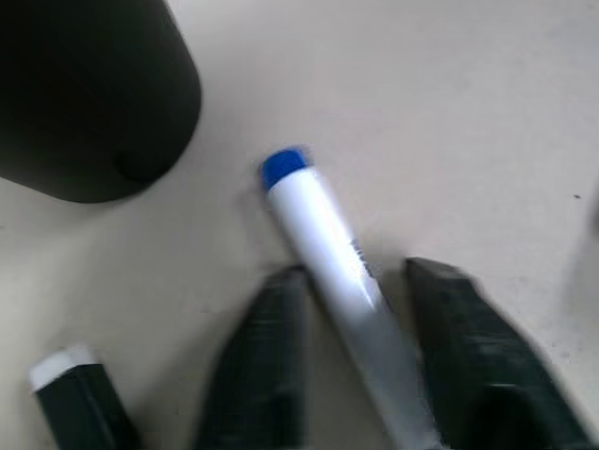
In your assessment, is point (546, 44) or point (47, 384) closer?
point (47, 384)

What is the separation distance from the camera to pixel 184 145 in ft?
0.414

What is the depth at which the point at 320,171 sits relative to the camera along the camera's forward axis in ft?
0.399

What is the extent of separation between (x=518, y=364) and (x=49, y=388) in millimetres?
103

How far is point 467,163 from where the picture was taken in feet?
0.386

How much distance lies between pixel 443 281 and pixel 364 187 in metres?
0.044

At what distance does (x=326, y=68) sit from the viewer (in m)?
0.133

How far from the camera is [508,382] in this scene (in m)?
0.061

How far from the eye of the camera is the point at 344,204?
4.66 inches

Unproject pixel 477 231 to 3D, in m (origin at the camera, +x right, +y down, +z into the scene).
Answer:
(0.048, 0.002, 0.112)

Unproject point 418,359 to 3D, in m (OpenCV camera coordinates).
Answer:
(0.027, 0.031, 0.094)

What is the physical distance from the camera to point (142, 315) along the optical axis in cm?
11.5

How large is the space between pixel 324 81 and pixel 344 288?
6.9cm

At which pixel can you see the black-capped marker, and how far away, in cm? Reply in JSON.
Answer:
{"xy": [74, 404], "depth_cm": 9.9}

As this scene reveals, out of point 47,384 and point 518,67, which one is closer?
point 47,384

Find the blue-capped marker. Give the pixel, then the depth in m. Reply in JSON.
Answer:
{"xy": [320, 228], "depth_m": 0.102}

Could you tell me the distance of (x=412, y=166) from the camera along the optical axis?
0.391 feet

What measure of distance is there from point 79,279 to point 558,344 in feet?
0.426
